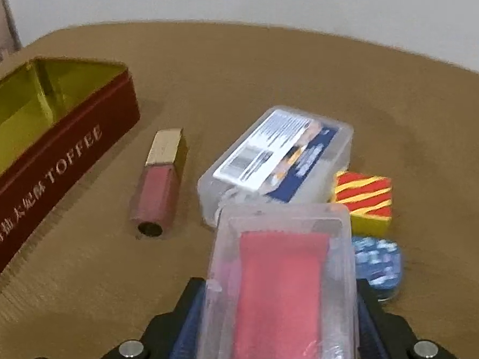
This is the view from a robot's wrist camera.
**Question:** How wide does the hand have to open to take the red-yellow striped block at 364,201? (in cm) No need to be exact. Don't use digits.
**Answer:** three centimetres

**Question:** Depth check: which is nearer the camera, the blue patterned round tin at 378,266 or the lip gloss tube at 157,185?
**Answer:** the blue patterned round tin

**Question:** Please report the distance between the lens and the toffee tin at 31,191. (in cm) No need to be exact. Don't use digits.
**Answer:** seventeen centimetres

